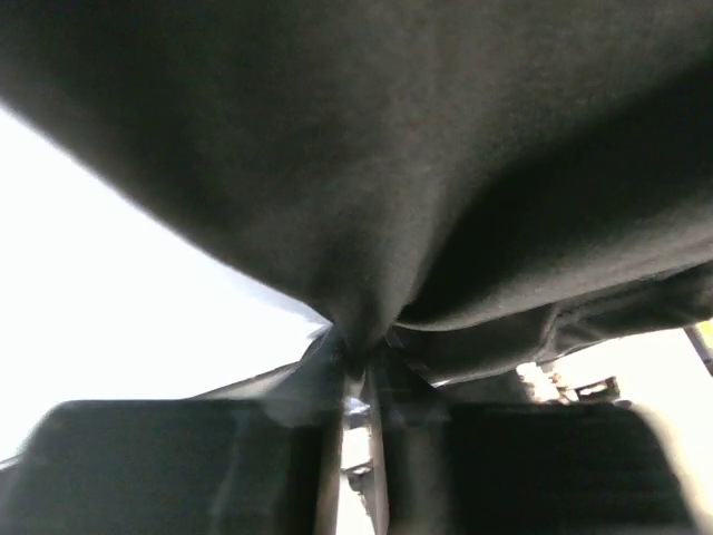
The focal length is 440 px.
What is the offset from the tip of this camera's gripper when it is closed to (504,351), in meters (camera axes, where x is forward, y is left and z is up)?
(0.010, -0.055, -0.012)

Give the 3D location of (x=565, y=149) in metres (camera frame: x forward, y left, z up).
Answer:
(0.083, -0.039, 0.023)

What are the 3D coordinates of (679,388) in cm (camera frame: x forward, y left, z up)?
(323.8, -239.5, -88.2)

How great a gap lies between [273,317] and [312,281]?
0.03 metres

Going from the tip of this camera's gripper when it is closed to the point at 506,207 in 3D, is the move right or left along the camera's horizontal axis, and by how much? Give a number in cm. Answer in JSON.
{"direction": "right", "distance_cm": 3.4}

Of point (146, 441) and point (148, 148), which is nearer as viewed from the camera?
point (146, 441)

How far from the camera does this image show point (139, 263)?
7.6 centimetres

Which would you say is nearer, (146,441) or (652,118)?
(146,441)

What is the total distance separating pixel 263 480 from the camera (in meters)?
0.03

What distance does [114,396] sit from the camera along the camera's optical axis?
0.502 feet

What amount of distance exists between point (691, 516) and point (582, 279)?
82mm

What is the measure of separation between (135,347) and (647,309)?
0.543 ft

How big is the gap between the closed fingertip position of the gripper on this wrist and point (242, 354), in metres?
0.04

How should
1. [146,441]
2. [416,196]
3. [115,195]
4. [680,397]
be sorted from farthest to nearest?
1. [680,397]
2. [416,196]
3. [115,195]
4. [146,441]

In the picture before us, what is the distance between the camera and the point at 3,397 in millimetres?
116

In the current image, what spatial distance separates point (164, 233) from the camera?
7.2 cm

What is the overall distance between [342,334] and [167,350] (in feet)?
0.17

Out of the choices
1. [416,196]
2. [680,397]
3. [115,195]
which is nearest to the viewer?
[115,195]

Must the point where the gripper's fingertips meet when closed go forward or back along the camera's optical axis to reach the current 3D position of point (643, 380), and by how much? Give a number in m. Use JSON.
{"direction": "forward", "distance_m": 3.111}

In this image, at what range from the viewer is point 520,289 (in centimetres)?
10.7

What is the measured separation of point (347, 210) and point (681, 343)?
415.2 cm

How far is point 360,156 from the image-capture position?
73 mm

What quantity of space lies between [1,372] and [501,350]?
14.7 cm

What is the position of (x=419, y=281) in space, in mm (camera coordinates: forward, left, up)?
(111, -15, -3)

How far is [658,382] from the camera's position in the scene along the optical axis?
325.8cm

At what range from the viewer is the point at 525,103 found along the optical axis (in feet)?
0.23
